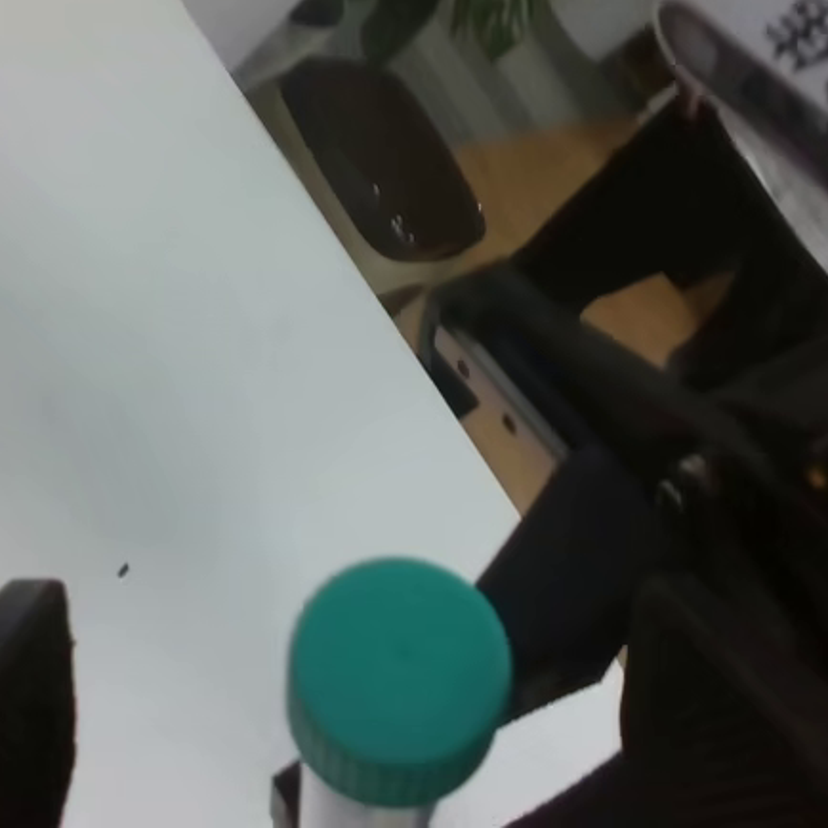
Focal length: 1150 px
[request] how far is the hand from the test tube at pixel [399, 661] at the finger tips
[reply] 1.8 centimetres
